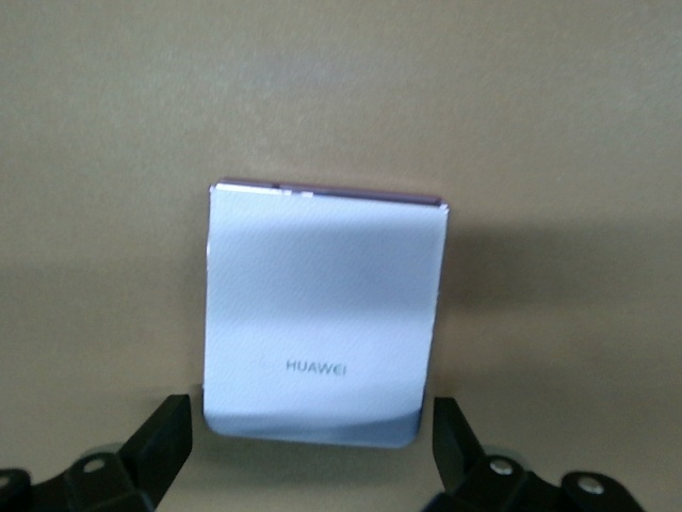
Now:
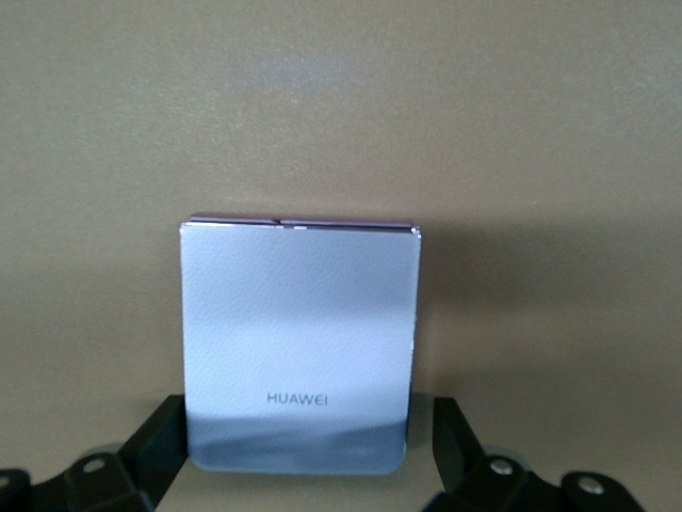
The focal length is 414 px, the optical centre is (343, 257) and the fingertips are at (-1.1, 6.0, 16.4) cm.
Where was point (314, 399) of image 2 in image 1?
[333, 368]
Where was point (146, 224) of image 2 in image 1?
[171, 193]
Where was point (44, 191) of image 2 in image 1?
[73, 158]
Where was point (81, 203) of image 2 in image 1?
[107, 171]
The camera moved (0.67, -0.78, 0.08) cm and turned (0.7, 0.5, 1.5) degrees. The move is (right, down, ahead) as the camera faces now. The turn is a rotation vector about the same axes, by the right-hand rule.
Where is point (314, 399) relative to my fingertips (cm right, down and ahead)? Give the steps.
Same point in image 1: (333, 368)
Lens distortion: small
Corrected for the turn = (333, 368) rotated by (-0.7, -0.5, -1.5) degrees = (332, 374)
Parallax in y = 374 - 399 = -25 px
Pixels from centre = 374 - 257 = 117 px
Depth = (focal length * move down - pixels from centre * move ahead) / parallax = (414 * (-0.78) - 117 * 0.08) / (-25) = (-322.92 - 9.36) / (-25) = -332.28 / (-25) = 13.3 cm
Right of the camera = (x - centre x) * depth / focal length = (314 - 343) * 13.3 / 414 = -0.9 cm
Down from the camera = (y - centre y) * depth / focal length = (399 - 257) * 13.3 / 414 = 4.6 cm
Offset = (right, down, depth) - fingertips = (-0.9, 4.6, 13.3) - (-1.1, 6.0, 16.4) = (0.2, -1.4, -3.1) cm
Is that point where the fingertips would close? maybe
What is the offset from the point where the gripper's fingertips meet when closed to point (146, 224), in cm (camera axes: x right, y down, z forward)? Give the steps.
Same point in image 1: (171, 193)
Lens distortion: small
Corrected for the turn = (171, 193) rotated by (-0.7, -0.5, -1.5) degrees = (165, 203)
Parallax in y = 203 - 224 = -21 px
Pixels from centre = 203 - 257 = -54 px
Depth = (focal length * move down - pixels from centre * move ahead) / parallax = (414 * (-0.78) - (-54) * 0.08) / (-21) = (-322.92 - (-4.32)) / (-21) = -318.6 / (-21) = 15.2 cm
Right of the camera = (x - centre x) * depth / focal length = (146 - 343) * 15.2 / 414 = -7.2 cm
Down from the camera = (y - centre y) * depth / focal length = (224 - 257) * 15.2 / 414 = -1.2 cm
Offset = (right, down, depth) - fingertips = (-7.2, -1.2, 15.2) - (-1.1, 6.0, 16.4) = (-6.1, -7.2, -1.2) cm
Is that point where the fingertips would close? no
